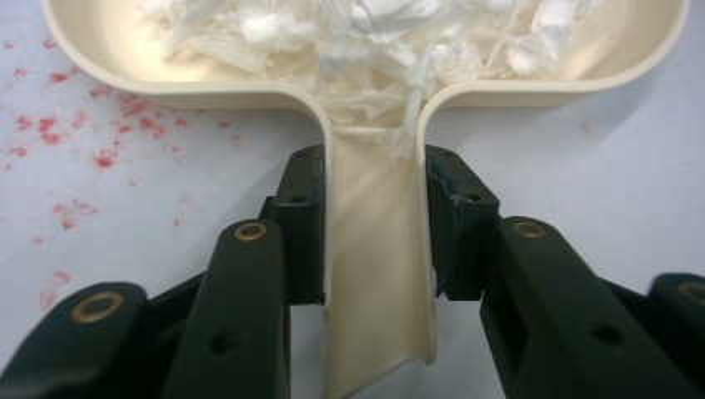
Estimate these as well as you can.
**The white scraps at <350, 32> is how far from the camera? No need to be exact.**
9 cm

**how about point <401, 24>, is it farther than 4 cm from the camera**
Yes

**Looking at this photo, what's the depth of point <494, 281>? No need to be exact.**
6 cm

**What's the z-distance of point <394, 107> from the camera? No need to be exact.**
9 cm

